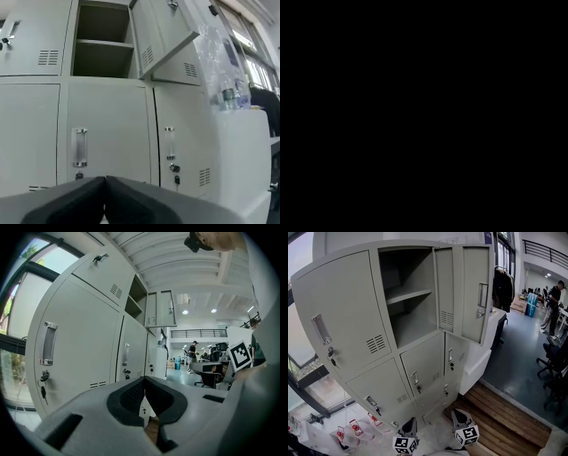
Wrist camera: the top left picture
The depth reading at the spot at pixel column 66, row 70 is 0.384 meters.
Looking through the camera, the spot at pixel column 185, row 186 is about 0.456 meters away.
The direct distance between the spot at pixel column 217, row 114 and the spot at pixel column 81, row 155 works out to 0.584 meters.
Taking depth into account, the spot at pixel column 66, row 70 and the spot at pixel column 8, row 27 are 0.348 meters apart.
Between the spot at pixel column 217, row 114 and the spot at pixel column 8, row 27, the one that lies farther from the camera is the spot at pixel column 217, row 114.
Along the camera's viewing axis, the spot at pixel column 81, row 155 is 0.342 meters out.
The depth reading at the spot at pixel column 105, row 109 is 0.404 meters.
